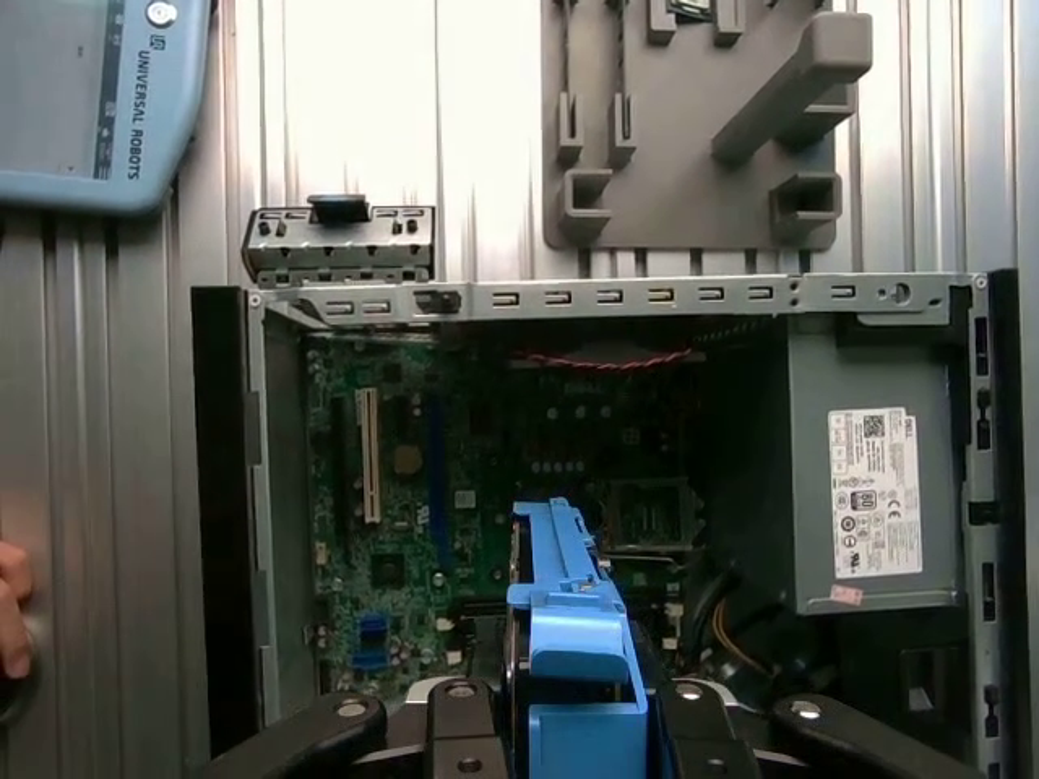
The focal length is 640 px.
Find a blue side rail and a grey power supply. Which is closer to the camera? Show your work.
Blue side rail: at (569, 651), depth ≈ 11.3 cm
Grey power supply: at (861, 471), depth ≈ 29.5 cm
Comparison: 11.3 < 29.5
Answer: blue side rail
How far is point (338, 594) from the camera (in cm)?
41.9
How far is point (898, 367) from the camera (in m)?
0.30
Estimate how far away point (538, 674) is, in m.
0.11
